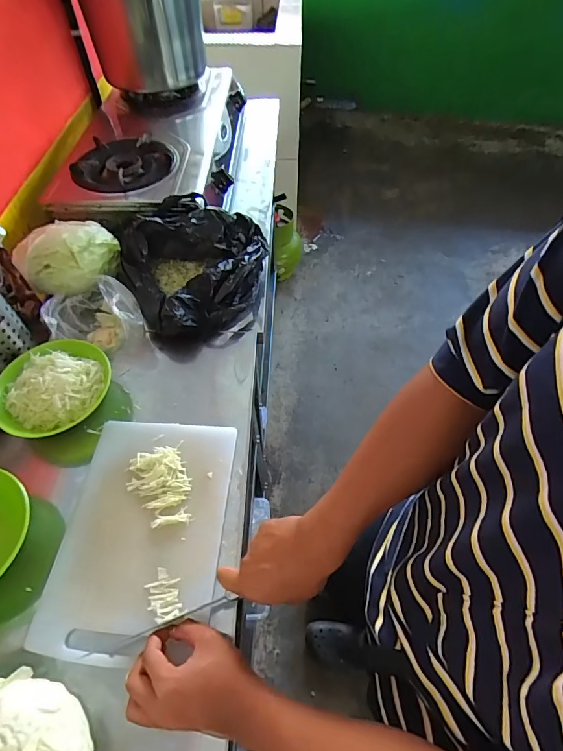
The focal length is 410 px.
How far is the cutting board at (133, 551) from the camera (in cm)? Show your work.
Endpoints: (190, 425), (99, 667)
Real span ≈ 34.4 cm
Span in pixels = √((190 − 99)² + (667 − 425)²) = 259 px
Depth = focal length × real span / span in pixels = 410 × 34.4 / 259 = 54.5 cm
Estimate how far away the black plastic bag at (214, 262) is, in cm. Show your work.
Endpoints: (120, 253), (268, 253)
Real span ≈ 27.4 cm
Span in pixels = 268 − 120 = 148 px
Depth = focal length × real span / span in pixels = 410 × 27.4 / 148 = 75.9 cm
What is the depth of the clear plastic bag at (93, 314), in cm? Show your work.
Endpoints: (51, 338), (137, 302)
Real span ≈ 15.9 cm
Span in pixels = √((137 − 51)² + (338 − 302)²) = 93 px
Depth = focal length × real span / span in pixels = 410 × 15.9 / 93 = 70.1 cm
